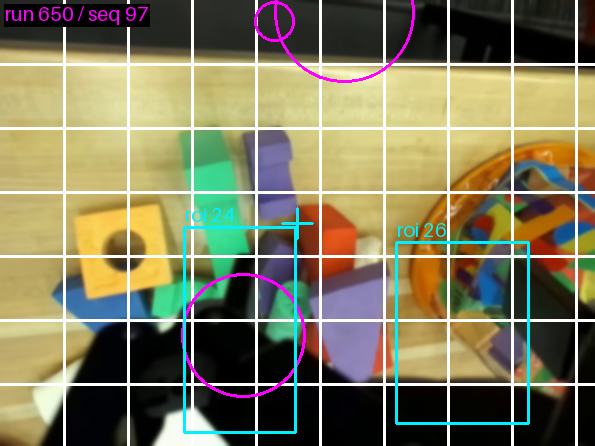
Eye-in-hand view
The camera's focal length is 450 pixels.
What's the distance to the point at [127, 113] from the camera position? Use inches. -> 15.1
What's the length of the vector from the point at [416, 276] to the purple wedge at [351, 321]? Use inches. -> 7.7
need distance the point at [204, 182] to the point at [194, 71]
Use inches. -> 3.9
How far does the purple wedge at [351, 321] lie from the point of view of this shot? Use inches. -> 15.8
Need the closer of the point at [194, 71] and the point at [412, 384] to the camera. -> point at [412, 384]
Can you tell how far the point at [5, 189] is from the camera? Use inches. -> 15.4
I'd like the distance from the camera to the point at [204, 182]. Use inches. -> 13.9
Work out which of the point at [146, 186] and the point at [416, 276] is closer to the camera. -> point at [146, 186]
